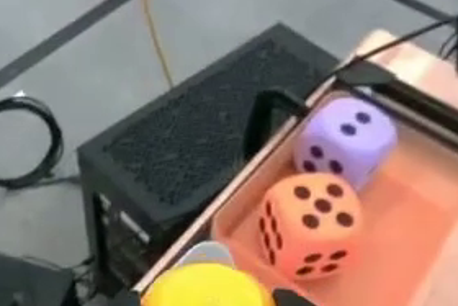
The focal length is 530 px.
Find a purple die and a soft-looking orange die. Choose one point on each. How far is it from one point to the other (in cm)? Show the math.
Purple die: pixel (347, 138), depth ≈ 54.3 cm
Soft-looking orange die: pixel (311, 205), depth ≈ 49.0 cm
Offset in the image plane ≈ 8.8 cm
Depth offset = 54.3 - 49.0 = 5.3 cm
Distance = sqrt(offset in the image plane^2 + depth offset^2) = sqrt(8.8^2 + 5.3^2) = 10.3 cm
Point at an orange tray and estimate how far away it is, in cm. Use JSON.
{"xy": [417, 195], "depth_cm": 60.8}
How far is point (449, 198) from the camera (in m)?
0.589
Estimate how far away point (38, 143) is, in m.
1.687
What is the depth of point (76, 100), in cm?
181.9
